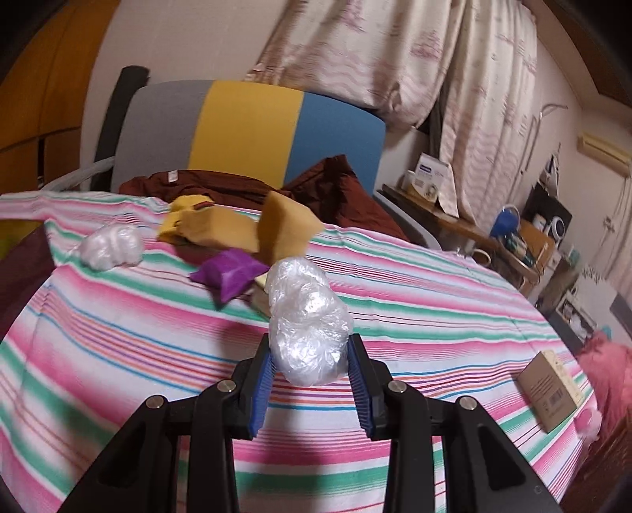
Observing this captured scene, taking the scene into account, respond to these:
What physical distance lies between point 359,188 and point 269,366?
709 mm

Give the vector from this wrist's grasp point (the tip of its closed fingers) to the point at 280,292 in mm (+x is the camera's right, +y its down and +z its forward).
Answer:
(-16, -28, -12)

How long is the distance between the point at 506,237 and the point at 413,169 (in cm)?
86.0

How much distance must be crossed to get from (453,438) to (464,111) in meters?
1.43

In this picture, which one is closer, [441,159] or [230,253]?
[230,253]

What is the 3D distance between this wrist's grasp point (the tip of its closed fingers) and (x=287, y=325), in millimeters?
31

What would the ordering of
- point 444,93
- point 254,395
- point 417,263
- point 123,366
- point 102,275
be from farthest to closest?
point 444,93 → point 417,263 → point 102,275 → point 123,366 → point 254,395

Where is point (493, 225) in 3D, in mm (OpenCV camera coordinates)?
(1320, -360, 1363)

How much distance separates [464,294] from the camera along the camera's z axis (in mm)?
355

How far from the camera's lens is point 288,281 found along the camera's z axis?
121mm

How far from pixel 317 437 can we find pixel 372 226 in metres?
0.64

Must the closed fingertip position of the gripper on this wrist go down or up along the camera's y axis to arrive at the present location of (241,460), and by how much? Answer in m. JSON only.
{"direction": "down", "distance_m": 0.061}

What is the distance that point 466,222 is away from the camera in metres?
1.06

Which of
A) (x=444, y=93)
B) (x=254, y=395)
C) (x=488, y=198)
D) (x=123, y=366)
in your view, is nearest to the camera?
(x=254, y=395)

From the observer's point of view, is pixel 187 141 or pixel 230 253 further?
pixel 187 141

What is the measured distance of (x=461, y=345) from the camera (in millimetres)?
235

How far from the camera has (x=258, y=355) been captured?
0.316ft

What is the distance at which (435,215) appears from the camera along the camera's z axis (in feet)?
2.74

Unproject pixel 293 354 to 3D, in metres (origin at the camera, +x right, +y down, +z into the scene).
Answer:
(-0.007, 0.033, 0.099)

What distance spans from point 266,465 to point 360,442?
0.06 m

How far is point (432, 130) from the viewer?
103.1 centimetres

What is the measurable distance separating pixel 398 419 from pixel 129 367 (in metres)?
0.15

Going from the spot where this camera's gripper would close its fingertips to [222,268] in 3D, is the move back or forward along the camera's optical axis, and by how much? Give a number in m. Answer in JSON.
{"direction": "forward", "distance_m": 0.061}

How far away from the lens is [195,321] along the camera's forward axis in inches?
6.76

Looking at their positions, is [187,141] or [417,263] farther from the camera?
[187,141]

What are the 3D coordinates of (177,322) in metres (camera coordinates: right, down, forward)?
(-0.102, 0.036, 0.164)

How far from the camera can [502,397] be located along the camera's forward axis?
17.1 cm
